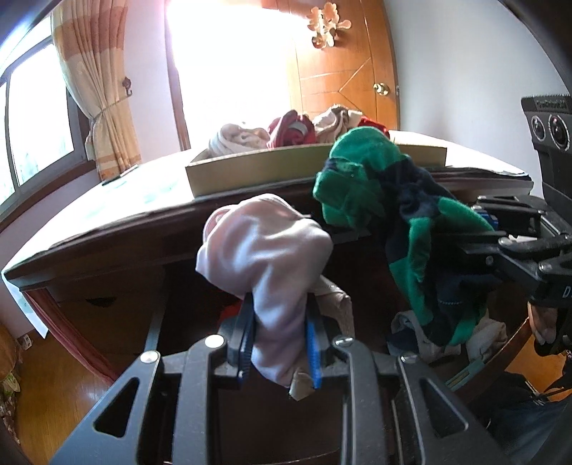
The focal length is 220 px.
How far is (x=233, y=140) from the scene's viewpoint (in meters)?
0.243

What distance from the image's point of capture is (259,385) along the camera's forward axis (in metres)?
0.189

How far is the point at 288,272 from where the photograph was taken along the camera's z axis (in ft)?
0.269

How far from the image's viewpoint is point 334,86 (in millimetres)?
994

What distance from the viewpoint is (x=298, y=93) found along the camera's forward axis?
3.997ft

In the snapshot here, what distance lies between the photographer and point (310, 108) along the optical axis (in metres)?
1.220

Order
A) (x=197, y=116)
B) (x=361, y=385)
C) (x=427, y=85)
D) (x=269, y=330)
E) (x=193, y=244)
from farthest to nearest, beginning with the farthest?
(x=197, y=116)
(x=427, y=85)
(x=193, y=244)
(x=269, y=330)
(x=361, y=385)

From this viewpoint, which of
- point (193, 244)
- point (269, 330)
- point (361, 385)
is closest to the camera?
point (361, 385)

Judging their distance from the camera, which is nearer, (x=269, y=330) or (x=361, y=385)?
(x=361, y=385)

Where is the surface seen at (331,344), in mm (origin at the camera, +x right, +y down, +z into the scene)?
(18, 35, 70)

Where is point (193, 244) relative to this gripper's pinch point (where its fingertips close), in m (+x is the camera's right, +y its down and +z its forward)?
(-0.073, -0.035, 0.049)

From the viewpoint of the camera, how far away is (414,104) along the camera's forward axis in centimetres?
73.9

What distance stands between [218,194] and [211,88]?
1308 mm

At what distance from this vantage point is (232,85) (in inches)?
43.23

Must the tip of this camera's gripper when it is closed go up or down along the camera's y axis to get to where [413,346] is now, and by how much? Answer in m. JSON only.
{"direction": "down", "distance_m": 0.075}

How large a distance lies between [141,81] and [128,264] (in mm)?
1201

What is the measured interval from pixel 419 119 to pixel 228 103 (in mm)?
1103

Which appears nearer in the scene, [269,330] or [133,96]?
[269,330]

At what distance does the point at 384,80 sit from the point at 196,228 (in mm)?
1152

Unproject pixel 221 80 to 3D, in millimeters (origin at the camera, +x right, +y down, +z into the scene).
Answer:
(-353, -1016, 1045)

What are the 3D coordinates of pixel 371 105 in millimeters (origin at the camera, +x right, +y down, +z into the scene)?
(486, -727, 898)

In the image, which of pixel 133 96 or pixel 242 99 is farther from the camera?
pixel 242 99

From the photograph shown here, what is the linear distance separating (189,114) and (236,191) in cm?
125.0

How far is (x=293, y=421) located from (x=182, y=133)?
4.386ft

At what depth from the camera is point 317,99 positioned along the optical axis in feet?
3.725

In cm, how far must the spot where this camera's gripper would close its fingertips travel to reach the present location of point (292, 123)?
21.7

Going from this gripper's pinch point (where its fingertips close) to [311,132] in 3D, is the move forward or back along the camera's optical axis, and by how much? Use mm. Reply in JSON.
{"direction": "forward", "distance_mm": 115}
